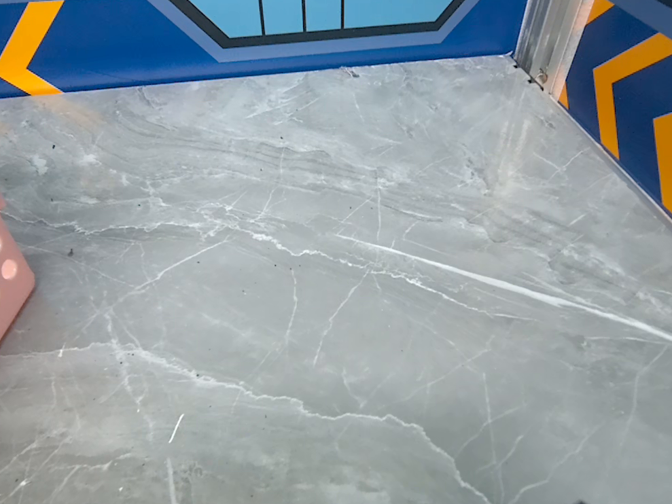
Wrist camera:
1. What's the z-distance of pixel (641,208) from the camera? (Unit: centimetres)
28 cm.
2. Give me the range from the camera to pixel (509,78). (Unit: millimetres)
396 mm.
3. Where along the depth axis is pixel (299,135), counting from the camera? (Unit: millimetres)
336 mm.
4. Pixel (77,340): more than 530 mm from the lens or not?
No.
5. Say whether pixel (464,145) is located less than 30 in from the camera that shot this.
Yes.
